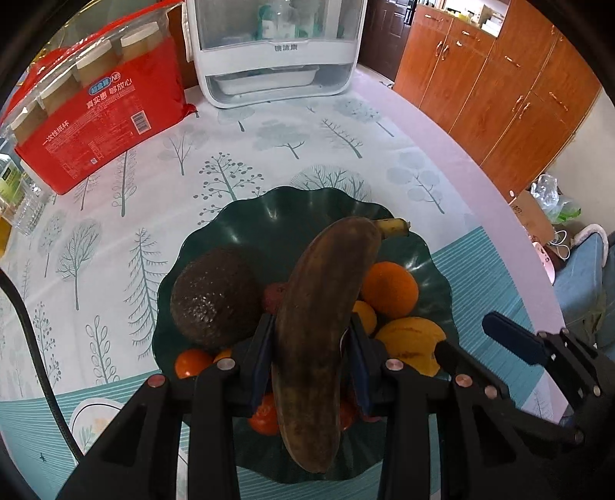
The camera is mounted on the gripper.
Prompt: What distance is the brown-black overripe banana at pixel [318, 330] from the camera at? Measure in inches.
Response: 3.8

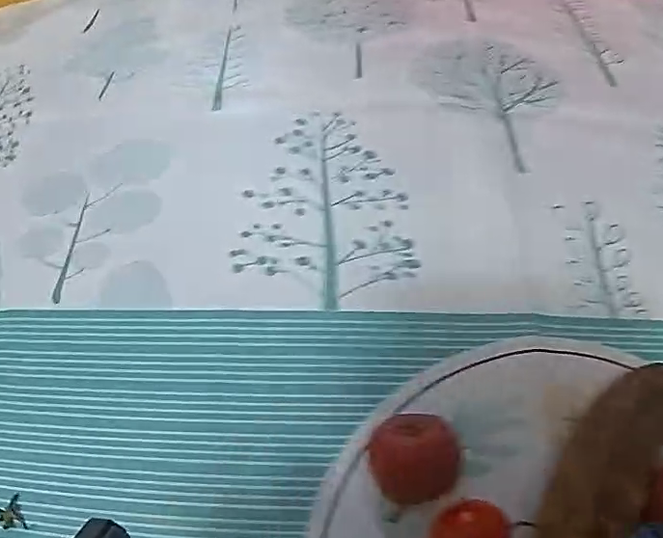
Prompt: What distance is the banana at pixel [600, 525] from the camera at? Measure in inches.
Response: 6.4

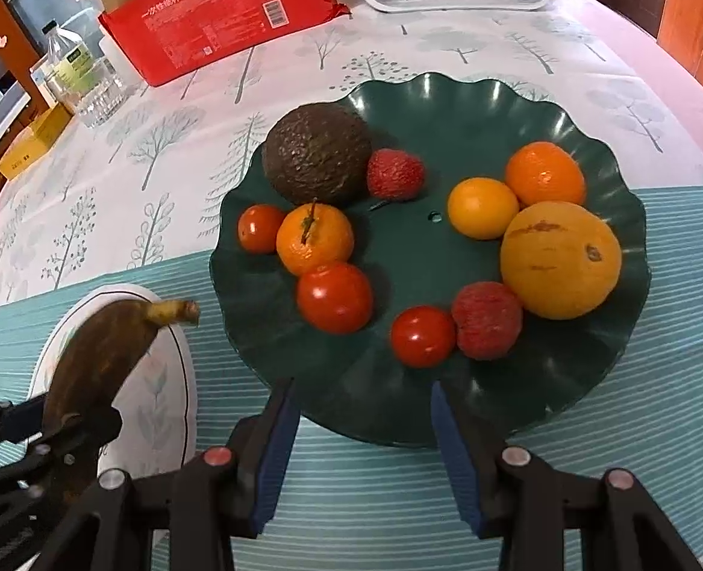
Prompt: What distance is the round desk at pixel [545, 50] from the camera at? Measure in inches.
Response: 10.8

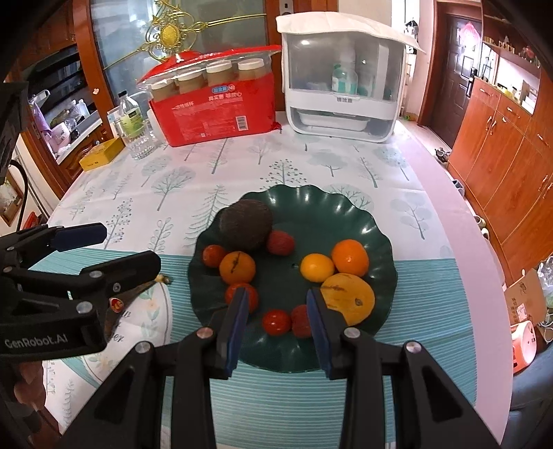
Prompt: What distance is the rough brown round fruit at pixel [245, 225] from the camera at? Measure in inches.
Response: 9.0

